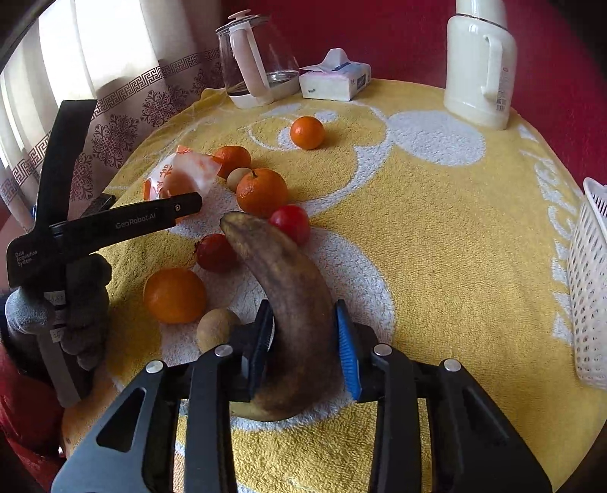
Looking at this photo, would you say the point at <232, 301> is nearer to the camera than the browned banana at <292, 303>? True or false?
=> false
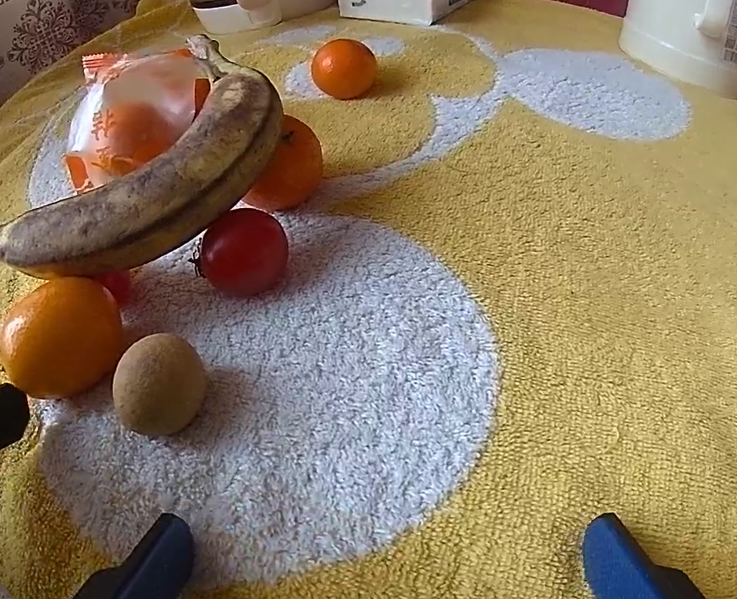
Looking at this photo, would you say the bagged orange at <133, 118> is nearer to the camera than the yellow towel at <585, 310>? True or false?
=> false
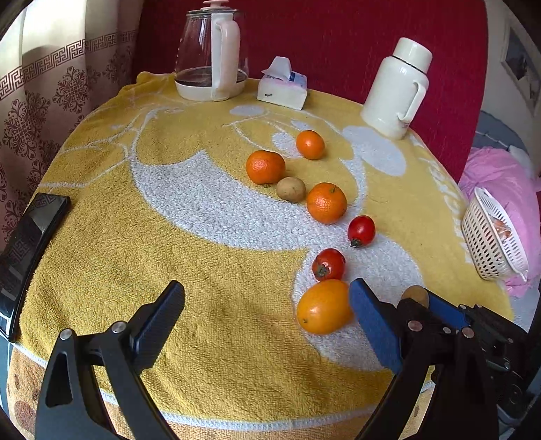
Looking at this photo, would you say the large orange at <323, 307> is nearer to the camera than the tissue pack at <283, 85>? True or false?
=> true
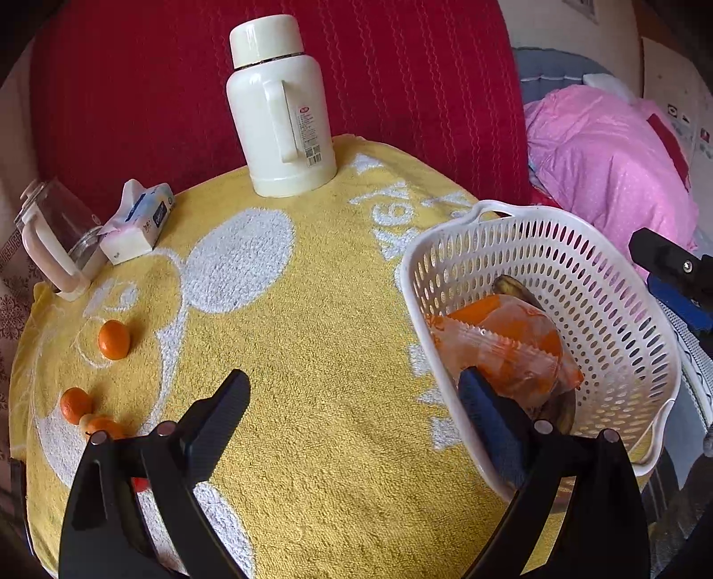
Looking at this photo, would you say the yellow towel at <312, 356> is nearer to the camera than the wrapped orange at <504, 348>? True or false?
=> false
